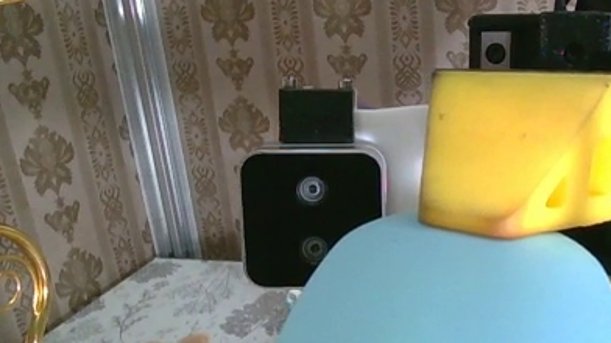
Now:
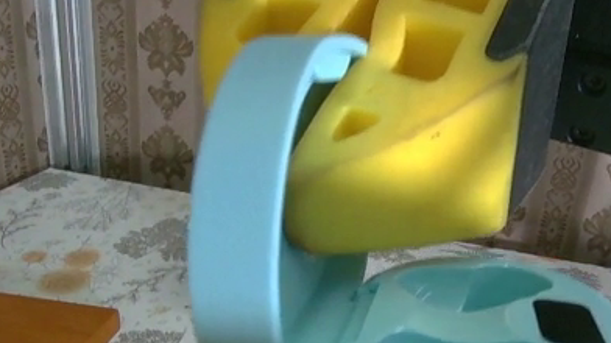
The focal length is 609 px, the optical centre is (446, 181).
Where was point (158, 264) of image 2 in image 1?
[263, 340]
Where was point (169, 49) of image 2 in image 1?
[247, 127]
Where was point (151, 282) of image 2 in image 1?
out of view
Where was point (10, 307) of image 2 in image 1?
out of view
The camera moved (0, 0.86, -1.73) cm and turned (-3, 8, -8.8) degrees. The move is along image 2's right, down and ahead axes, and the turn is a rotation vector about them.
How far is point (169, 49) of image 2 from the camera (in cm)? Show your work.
Same point in image 1: (247, 127)
Lens distortion: small
Corrected for the turn = (247, 127) rotated by (3, -8, 8.8) degrees = (160, 52)
Disparity in x = 160 − 169 = -9 px, too small to triangulate
Estimated depth ≈ 72.4 cm
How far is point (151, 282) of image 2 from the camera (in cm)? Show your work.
Same point in image 1: out of view, so can't triangulate
Estimated depth ≈ 53.9 cm
